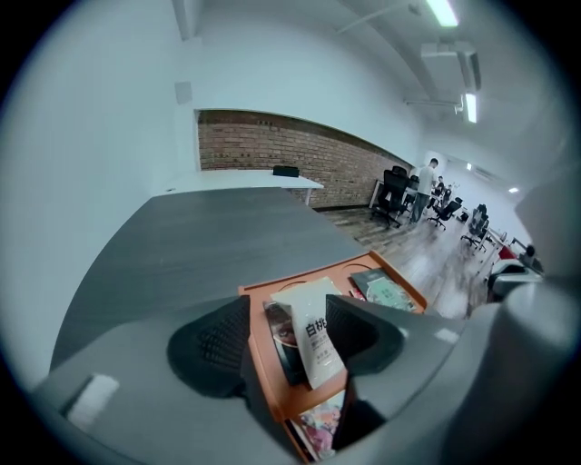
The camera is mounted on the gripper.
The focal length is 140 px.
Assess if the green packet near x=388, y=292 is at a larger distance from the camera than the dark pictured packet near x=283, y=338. yes
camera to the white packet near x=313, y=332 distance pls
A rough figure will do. approximately 11cm
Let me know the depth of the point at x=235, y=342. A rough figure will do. approximately 7cm
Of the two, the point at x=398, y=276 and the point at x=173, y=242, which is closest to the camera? the point at x=398, y=276
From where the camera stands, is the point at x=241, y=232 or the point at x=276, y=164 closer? the point at x=241, y=232
